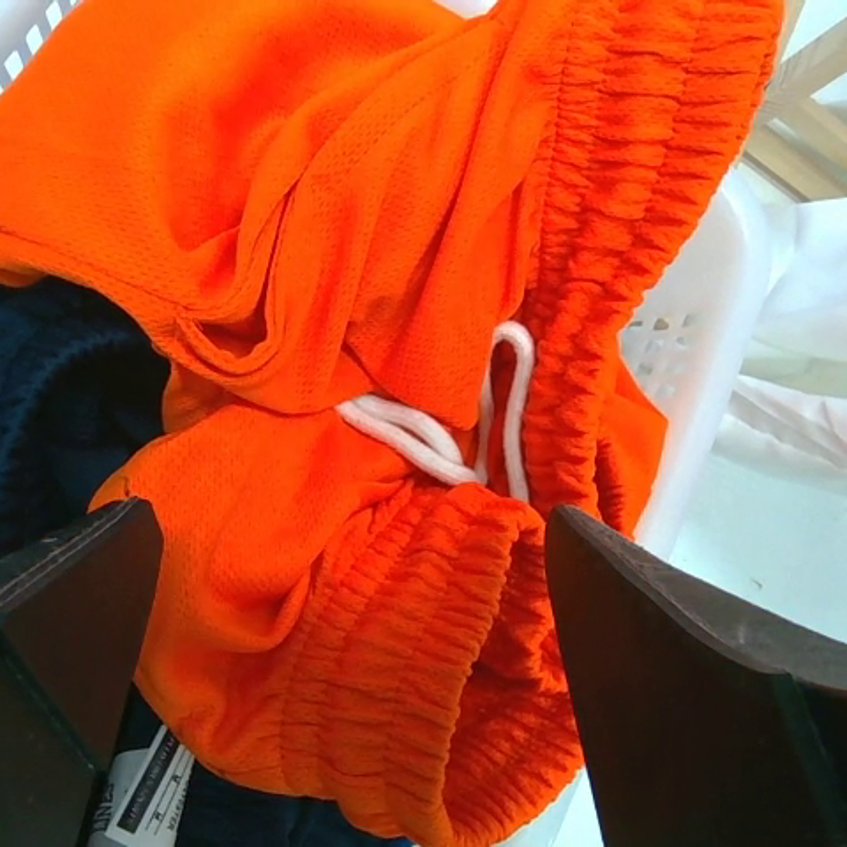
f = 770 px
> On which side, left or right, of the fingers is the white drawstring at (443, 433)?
right
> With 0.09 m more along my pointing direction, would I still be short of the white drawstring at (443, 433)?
no
